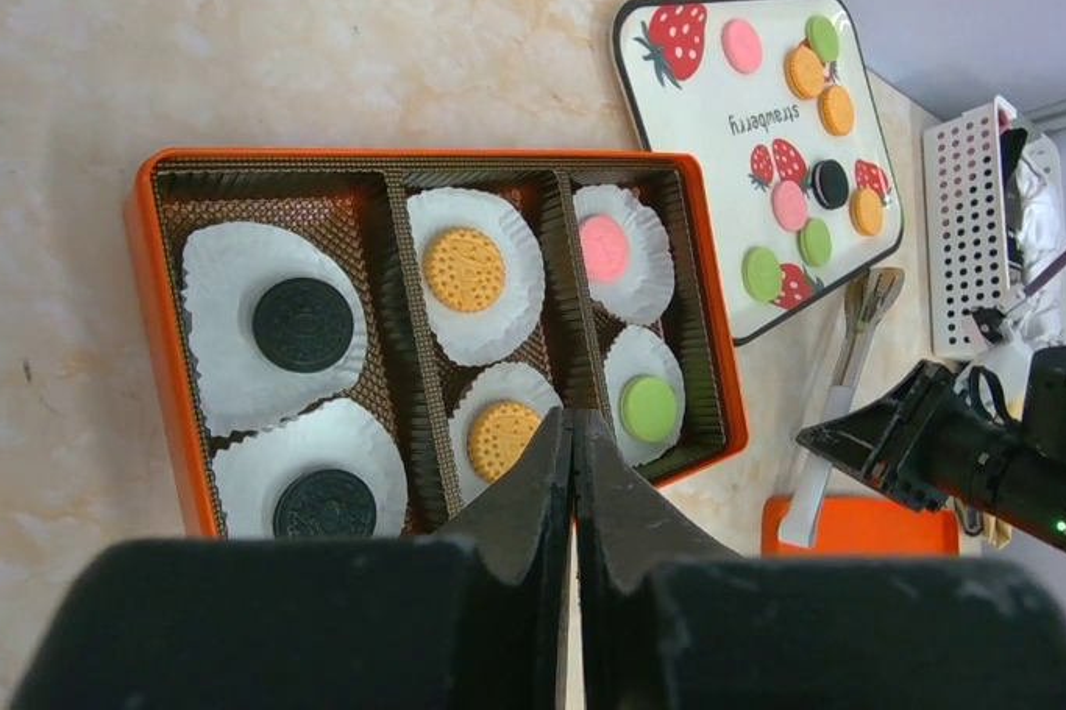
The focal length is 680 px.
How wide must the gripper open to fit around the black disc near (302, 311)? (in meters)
Approximately 0.046 m

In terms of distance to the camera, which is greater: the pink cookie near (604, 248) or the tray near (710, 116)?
The tray

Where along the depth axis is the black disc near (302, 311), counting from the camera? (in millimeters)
Approximately 322 mm

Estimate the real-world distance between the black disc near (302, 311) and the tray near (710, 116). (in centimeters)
Approximately 36.8 cm

